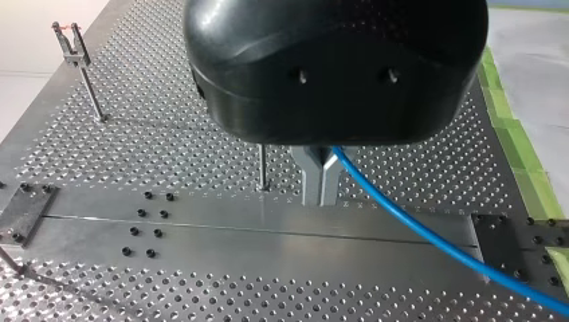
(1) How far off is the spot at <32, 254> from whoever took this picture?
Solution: about 50.7cm
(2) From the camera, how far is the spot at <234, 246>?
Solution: about 52.4cm
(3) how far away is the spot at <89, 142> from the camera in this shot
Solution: about 63.9cm
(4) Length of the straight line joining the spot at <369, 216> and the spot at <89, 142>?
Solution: about 44.4cm
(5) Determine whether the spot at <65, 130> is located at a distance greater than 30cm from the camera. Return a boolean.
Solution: true
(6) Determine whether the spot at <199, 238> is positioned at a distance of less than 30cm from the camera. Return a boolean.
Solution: false
